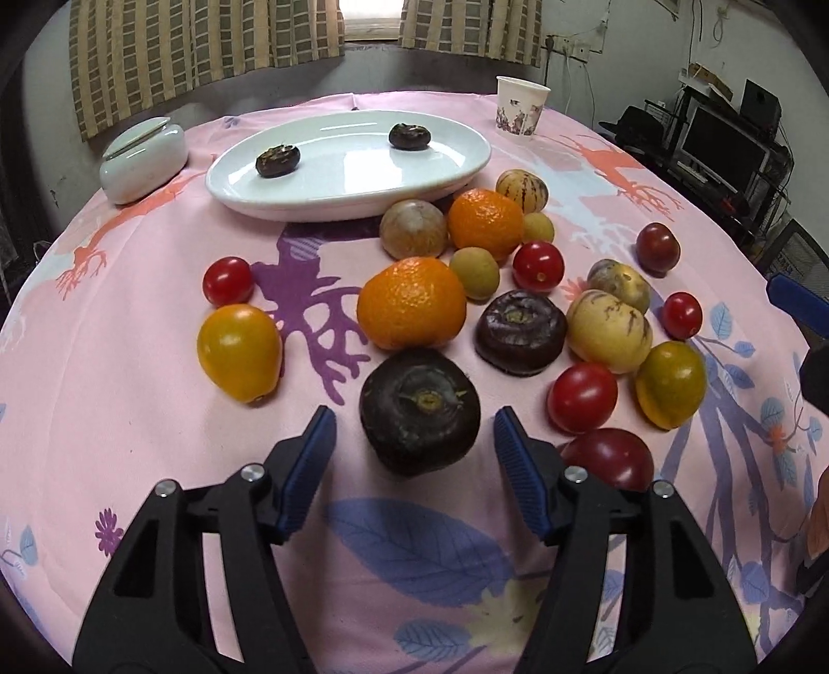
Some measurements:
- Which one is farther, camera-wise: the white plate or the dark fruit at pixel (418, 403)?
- the white plate
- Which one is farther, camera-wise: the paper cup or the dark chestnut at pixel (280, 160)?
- the paper cup
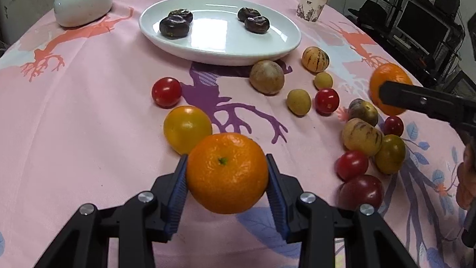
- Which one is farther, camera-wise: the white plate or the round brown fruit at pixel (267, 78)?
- the white plate
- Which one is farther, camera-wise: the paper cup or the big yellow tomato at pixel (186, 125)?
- the paper cup
